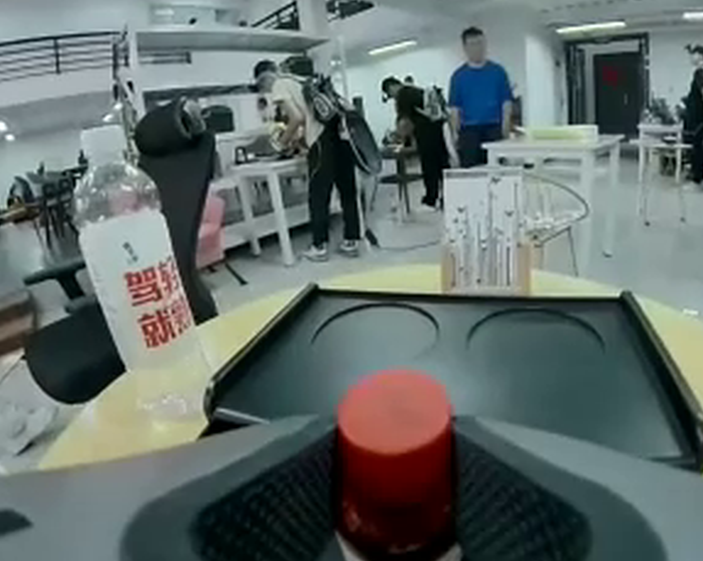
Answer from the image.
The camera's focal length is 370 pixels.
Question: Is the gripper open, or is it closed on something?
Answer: It is closed around an object with a red top.

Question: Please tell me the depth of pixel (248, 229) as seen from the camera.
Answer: 3.227 m

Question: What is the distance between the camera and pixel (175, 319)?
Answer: 0.276 m

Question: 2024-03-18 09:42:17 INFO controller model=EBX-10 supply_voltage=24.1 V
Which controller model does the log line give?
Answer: The log line gives the controller model as EBX-10.

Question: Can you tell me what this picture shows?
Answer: A gripper holds something with a red cap above a round yellow table with a black tray and a clear labelled bottle, while several people stand or work in the room behind.

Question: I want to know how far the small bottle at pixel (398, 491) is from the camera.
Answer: 0.089 m

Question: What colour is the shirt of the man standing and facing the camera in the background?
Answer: Blue.

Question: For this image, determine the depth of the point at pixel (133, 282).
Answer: 0.246 m

